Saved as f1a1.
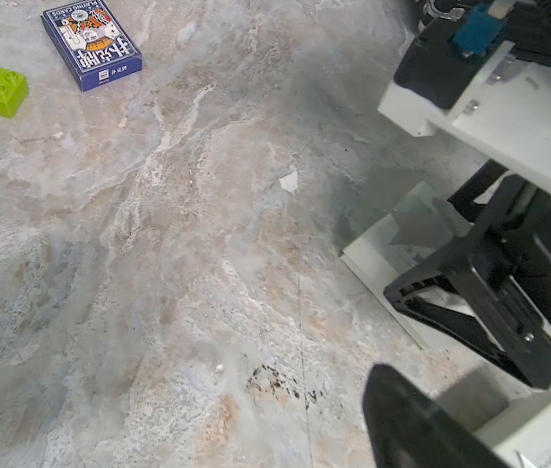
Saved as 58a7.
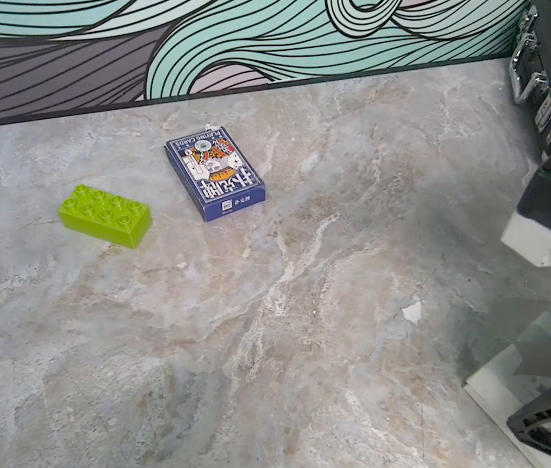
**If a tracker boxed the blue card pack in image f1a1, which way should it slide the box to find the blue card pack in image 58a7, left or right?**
right

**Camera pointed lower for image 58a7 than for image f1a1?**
no

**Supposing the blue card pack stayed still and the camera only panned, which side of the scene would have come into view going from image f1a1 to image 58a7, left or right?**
left

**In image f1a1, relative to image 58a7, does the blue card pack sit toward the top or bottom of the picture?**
top

